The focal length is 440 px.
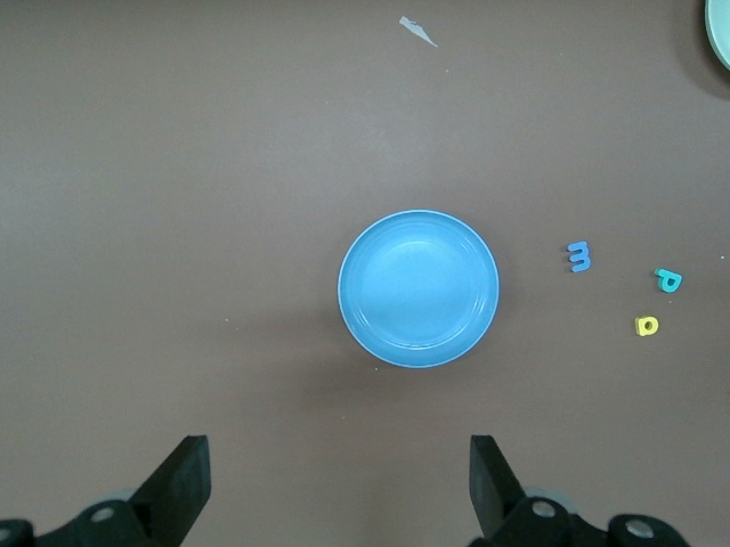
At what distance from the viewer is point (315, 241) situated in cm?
55.9

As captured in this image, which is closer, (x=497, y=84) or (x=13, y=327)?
(x=497, y=84)

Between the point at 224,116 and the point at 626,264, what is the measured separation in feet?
1.76

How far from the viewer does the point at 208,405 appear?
58.9cm

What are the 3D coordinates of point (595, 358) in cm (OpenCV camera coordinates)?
(29.9, 10.5, 57.7)

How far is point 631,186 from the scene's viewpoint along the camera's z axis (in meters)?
0.55

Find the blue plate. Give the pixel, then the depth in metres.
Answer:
[418,290], 0.562 metres

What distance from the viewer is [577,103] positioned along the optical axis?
20.98 inches

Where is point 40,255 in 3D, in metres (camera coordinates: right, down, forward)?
(-0.422, -0.029, 0.564)

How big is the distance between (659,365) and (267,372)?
517mm

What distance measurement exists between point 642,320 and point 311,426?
453 mm

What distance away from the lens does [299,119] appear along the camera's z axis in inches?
21.19

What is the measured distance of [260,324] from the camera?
1.881 ft

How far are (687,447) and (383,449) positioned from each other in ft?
1.34

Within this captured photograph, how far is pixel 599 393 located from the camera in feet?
1.91

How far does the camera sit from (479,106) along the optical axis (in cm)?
53.5

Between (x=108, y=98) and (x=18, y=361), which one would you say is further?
(x=18, y=361)
